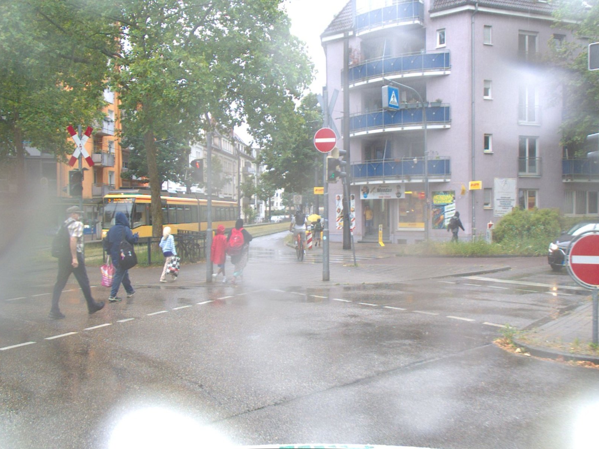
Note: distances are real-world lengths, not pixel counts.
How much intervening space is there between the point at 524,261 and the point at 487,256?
17.0 inches

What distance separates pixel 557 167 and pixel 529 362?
2252 mm

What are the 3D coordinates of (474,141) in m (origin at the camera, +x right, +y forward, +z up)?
(9.27, 32.02, 4.21)

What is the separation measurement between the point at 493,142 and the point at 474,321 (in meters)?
26.9

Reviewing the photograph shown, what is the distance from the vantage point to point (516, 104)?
108 feet

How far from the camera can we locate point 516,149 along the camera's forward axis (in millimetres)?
32736

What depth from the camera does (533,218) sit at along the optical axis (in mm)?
7406

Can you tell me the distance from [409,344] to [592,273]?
2.31m

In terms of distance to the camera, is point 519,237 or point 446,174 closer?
point 519,237

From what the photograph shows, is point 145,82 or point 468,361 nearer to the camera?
point 468,361

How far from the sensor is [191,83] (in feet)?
57.8

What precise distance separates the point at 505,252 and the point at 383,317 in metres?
2.51

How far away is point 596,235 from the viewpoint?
283 inches

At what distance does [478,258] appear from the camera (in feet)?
24.8

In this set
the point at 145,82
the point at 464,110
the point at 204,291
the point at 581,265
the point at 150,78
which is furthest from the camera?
the point at 464,110

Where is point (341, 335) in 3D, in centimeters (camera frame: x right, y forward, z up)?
(56, 803, -141)

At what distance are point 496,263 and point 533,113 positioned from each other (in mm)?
28470

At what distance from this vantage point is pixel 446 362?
297 inches

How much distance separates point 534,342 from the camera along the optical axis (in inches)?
286

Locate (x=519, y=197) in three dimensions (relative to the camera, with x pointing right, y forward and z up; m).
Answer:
(2.71, 7.45, 0.31)

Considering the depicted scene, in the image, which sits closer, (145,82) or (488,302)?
(488,302)

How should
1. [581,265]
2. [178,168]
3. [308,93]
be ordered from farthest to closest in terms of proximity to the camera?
[178,168] → [308,93] → [581,265]

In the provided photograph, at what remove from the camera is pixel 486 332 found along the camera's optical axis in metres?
7.54
